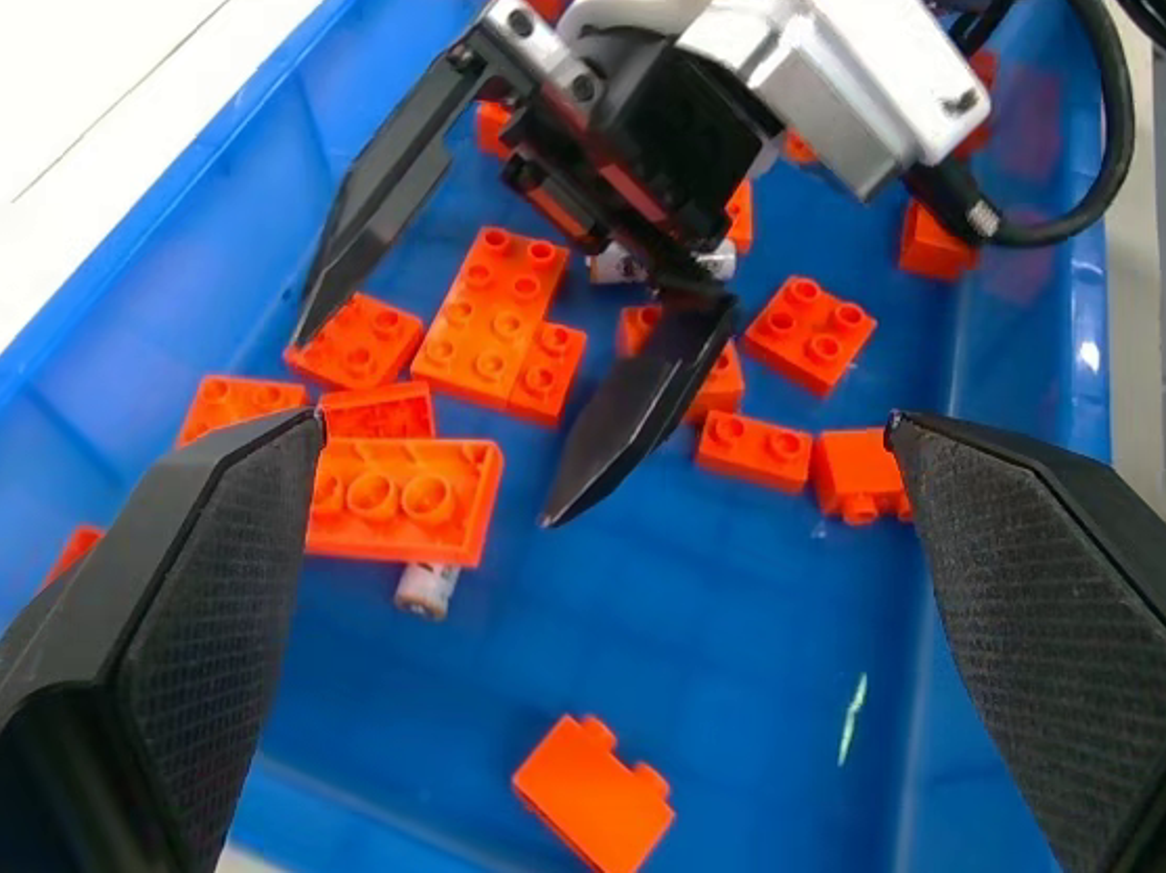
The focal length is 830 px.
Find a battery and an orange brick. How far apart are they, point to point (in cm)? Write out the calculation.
Battery: at (428, 585), depth: about 19.4 cm
Orange brick: at (394, 501), depth: about 19.6 cm
Gap across the image: about 2.1 cm
Depth gap = 19.6 - 19.4 = 0.2 cm
Straight-line distance = sqrt(gap across the image^2 + depth gap^2) = sqrt(2.1^2 + 0.2^2) = 2.1 cm
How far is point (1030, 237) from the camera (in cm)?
16.5
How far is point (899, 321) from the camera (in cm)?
25.6
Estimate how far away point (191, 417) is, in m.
0.221
